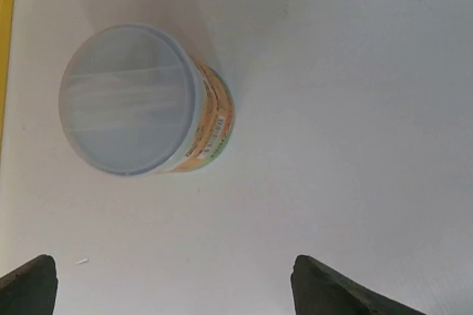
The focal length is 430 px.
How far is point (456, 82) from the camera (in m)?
0.235
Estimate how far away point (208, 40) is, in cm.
27.9
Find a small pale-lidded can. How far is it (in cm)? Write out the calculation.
Position in the image: (144, 109)
Endpoints: (139, 24), (152, 173)
Span in pixels = √((152 − 139)² + (173 − 24)²) = 150 px
Real span ≈ 7.2 cm
Depth = focal length × real span / span in pixels = 430 × 7.2 / 150 = 20.6 cm
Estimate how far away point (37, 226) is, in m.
0.342
